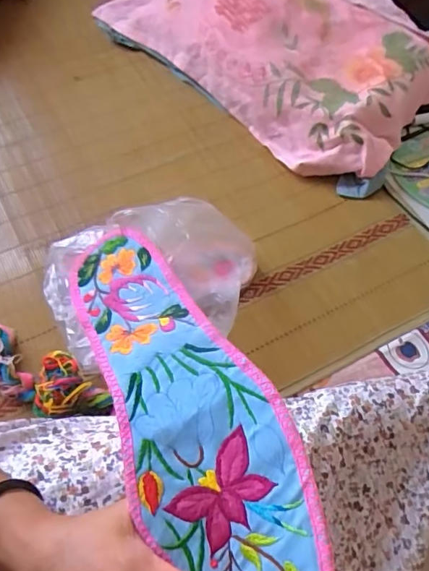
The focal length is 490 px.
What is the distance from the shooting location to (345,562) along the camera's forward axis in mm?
490

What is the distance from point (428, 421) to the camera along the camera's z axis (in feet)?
1.704

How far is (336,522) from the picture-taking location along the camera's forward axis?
49.6 cm

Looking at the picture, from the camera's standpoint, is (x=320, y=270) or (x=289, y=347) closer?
(x=289, y=347)

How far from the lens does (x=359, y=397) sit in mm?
517

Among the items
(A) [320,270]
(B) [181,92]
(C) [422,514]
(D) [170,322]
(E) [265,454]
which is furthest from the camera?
(B) [181,92]

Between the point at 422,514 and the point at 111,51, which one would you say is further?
the point at 111,51

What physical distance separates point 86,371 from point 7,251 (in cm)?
22.7

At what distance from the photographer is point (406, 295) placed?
0.671 meters

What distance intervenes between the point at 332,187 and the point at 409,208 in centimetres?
12.1

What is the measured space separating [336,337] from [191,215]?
0.805 feet

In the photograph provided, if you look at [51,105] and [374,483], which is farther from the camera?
[51,105]

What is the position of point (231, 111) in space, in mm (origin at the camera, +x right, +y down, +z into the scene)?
(30, -273, 841)

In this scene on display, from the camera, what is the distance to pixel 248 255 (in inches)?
25.39

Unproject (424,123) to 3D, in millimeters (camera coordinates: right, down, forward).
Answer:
(349, -258, 844)

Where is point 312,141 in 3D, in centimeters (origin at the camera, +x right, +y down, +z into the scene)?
(14.8, -20.8, 76.5)

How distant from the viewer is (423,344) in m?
0.631

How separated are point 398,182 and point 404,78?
149 millimetres

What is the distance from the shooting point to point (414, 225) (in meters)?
0.733

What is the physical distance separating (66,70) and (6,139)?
171mm

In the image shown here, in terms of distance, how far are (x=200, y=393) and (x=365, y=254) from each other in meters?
0.543

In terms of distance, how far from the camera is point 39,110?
855 mm

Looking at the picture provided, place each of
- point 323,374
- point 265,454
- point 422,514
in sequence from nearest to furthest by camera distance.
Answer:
point 265,454 < point 422,514 < point 323,374
